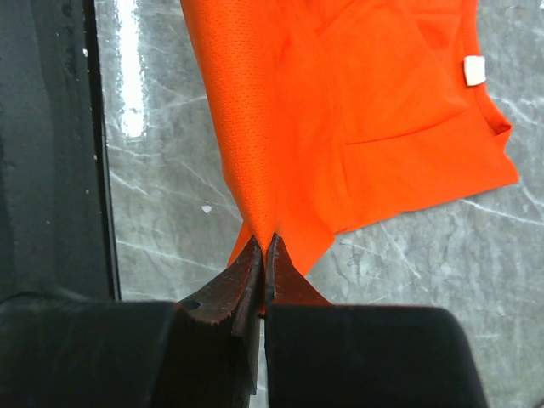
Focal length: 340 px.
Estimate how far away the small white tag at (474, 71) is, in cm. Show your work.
Actual span ~ 2.7 cm
Edges: (474, 55), (475, 85)
Span in the image = sqrt((475 - 474)**2 + (85 - 55)**2) = 30 px
Distance from the camera = focal length * actual span / span in the image = 340 * 2.7 / 30 = 30.6 cm
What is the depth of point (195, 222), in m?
0.27
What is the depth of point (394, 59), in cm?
29.2
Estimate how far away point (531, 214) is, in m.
0.34
